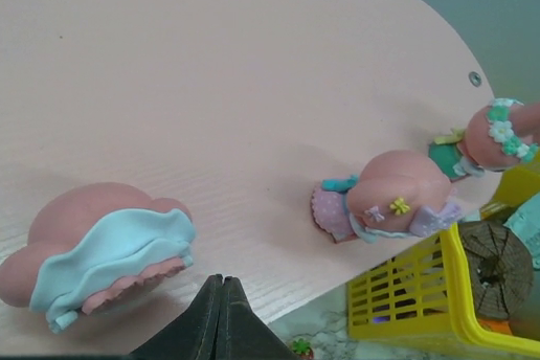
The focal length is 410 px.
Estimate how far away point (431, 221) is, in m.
0.17
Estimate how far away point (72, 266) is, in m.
0.10
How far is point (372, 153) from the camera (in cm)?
24.2
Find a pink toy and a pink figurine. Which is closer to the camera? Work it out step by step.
Pink toy: pixel (504, 134), depth ~ 22.2 cm
Pink figurine: pixel (105, 242), depth ~ 10.3 cm
Depths: 10.3 < 22.2
Answer: pink figurine
